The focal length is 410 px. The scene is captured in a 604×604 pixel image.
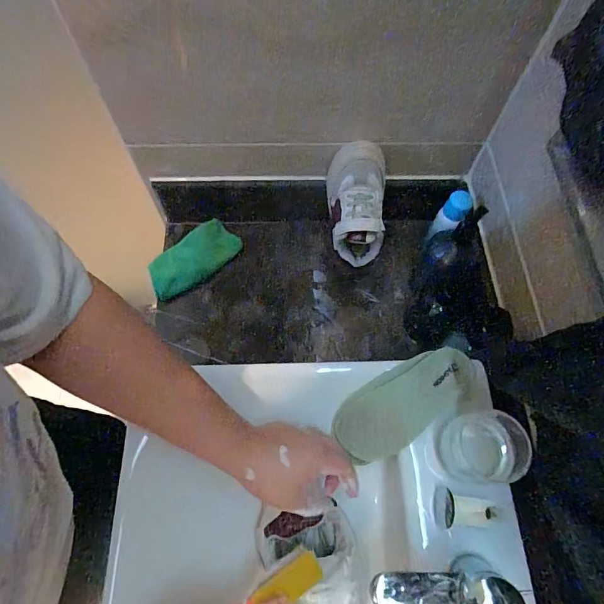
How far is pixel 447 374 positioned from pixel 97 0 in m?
0.49

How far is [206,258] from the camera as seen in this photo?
70.4cm

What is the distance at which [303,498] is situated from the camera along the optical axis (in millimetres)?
402

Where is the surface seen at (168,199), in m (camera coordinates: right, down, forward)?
(-0.227, -0.176, 0.701)

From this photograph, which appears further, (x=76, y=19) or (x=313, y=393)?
(x=313, y=393)

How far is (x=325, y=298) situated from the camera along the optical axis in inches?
26.88

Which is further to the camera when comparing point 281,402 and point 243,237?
point 243,237

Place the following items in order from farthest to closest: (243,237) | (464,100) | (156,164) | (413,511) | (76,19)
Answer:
1. (243,237)
2. (156,164)
3. (464,100)
4. (413,511)
5. (76,19)

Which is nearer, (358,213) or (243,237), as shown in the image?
(358,213)

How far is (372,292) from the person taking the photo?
2.197 feet

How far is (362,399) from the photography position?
50.9 cm

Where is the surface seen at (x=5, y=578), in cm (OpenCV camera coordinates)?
(-16.6, 15.5, 23.0)

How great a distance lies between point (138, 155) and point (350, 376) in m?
0.44

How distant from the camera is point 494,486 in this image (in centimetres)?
43.1

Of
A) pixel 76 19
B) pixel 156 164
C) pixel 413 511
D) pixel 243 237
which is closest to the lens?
pixel 76 19

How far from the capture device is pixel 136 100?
0.50m

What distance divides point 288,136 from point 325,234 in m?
0.16

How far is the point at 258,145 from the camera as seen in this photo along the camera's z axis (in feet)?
2.02

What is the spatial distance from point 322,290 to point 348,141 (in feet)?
0.78

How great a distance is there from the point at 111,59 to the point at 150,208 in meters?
0.32

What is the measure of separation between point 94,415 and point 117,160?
40.4cm

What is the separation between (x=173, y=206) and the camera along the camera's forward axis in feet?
2.35

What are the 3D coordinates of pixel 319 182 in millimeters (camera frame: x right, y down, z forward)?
(29, -197, 679)
